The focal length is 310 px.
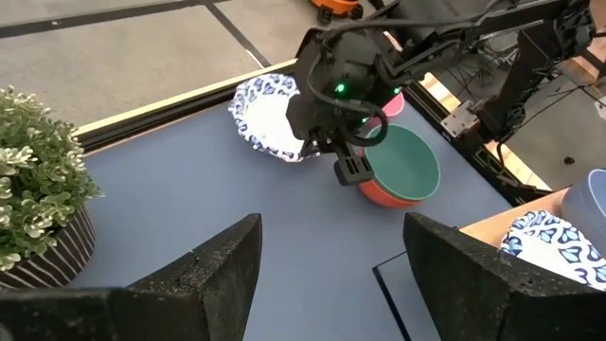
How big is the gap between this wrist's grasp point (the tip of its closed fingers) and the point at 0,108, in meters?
0.260

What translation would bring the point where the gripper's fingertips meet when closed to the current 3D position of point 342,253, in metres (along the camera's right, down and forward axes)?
(0.049, 0.110, 0.386)

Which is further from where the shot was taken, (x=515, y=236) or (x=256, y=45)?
(x=256, y=45)

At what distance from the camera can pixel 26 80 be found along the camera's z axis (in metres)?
1.342

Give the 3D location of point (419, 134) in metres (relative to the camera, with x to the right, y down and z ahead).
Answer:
(0.277, -0.096, 0.745)

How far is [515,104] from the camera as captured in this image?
1.903 feet

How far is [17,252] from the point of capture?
22.2 cm

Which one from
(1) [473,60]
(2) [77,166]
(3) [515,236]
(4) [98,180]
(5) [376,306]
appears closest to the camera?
(2) [77,166]

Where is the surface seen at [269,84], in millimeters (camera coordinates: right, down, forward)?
(-68, -166, 572)

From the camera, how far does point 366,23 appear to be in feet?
0.998

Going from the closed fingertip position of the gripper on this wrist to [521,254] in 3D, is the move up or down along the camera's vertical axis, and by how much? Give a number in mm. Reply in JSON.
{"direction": "down", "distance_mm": 73}

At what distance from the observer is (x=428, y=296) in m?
0.089

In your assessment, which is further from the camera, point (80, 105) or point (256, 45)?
point (256, 45)

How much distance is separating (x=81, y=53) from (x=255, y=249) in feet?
6.243

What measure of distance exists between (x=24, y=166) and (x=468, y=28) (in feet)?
1.263

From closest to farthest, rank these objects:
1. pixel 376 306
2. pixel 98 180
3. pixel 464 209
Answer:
pixel 98 180
pixel 376 306
pixel 464 209

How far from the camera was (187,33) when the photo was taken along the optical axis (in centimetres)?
186.0

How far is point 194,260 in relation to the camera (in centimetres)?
6.9

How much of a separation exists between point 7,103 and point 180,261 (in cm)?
25.1

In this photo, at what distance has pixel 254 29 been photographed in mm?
2115

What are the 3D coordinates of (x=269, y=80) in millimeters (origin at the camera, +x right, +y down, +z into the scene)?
(-68, -173, 572)

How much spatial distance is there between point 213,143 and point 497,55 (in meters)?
3.299

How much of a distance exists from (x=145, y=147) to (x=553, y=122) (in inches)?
145.65

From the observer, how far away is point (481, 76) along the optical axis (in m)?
2.800

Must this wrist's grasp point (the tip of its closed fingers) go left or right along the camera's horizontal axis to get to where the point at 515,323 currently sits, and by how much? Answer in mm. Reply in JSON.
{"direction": "right", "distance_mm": 30}

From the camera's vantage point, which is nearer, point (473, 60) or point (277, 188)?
point (277, 188)

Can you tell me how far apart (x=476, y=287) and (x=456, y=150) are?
77.3 cm
